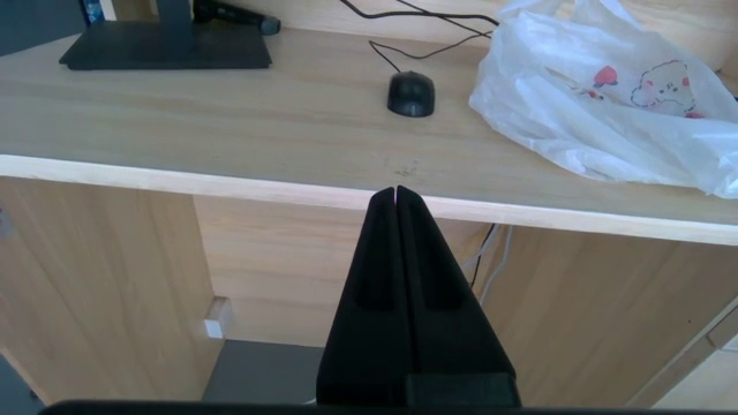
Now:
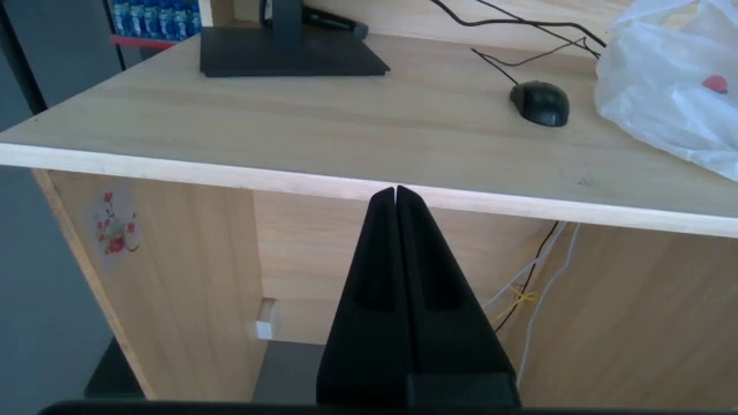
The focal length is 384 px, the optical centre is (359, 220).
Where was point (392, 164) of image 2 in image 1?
[208, 154]
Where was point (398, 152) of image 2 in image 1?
[223, 143]
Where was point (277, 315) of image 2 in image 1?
[228, 313]
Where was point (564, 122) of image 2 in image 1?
[429, 113]
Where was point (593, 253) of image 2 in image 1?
[526, 249]
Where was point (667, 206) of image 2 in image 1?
[478, 195]
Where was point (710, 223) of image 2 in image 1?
[520, 211]
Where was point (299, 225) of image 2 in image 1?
[241, 221]
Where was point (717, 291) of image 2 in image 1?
[616, 286]
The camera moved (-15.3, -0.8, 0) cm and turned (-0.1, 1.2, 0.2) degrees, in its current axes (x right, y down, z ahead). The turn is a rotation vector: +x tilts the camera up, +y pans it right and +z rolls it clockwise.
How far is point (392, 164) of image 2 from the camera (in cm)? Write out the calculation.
Match in image 1: (208, 154)
Lens distortion: small
Corrected for the turn = (208, 154) rotated by (0.1, -1.2, -0.2) degrees = (198, 153)
Disparity in x = 198 - 392 = -194 px
Pixels from centre = 198 - 359 = -161 px
Depth = (focal length × move right - pixels from centre × move ahead) / disparity = (384 × (-15.3) - (-161) × 0) / (-194) = (-5875.2 - 0) / (-194) = -5875.2 / (-194) = 30.3 cm
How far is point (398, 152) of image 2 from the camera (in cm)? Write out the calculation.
Match in image 1: (223, 143)
Lens distortion: small
Corrected for the turn = (223, 143) rotated by (0.1, -1.2, -0.2) degrees = (214, 142)
Disparity in x = 214 - 398 = -184 px
Pixels from centre = 214 - 359 = -145 px
Depth = (focal length × move right - pixels from centre × move ahead) / disparity = (384 × (-15.3) - (-145) × 0) / (-184) = (-5875.2 - 0) / (-184) = -5875.2 / (-184) = 31.9 cm
